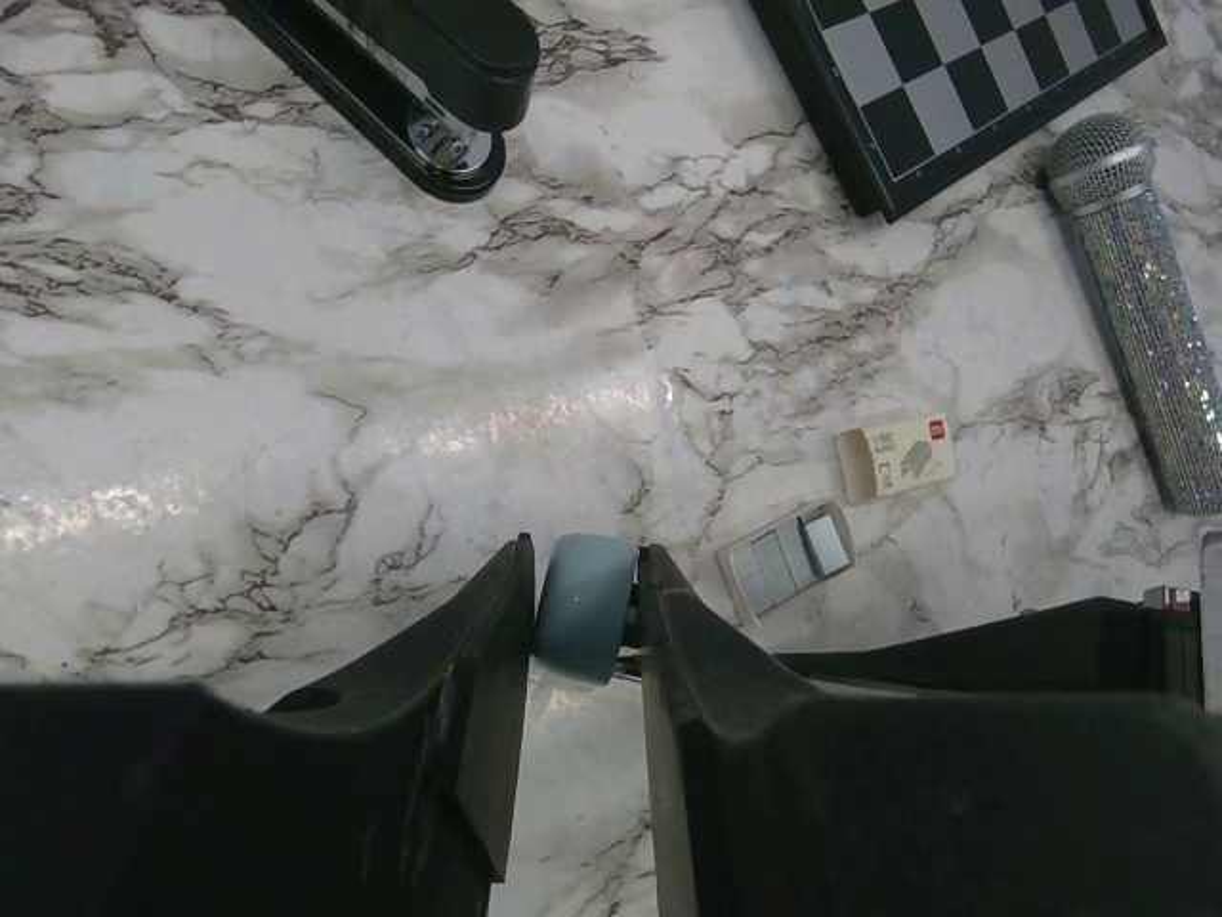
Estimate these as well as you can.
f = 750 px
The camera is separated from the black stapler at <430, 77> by 20.9 centimeters.
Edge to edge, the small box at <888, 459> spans 2.9 centimeters.
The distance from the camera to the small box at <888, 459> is 31.2 centimeters.
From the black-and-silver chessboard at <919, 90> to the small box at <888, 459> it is 17.8 centimeters.
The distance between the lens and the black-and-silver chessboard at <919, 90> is 34.6 centimeters.
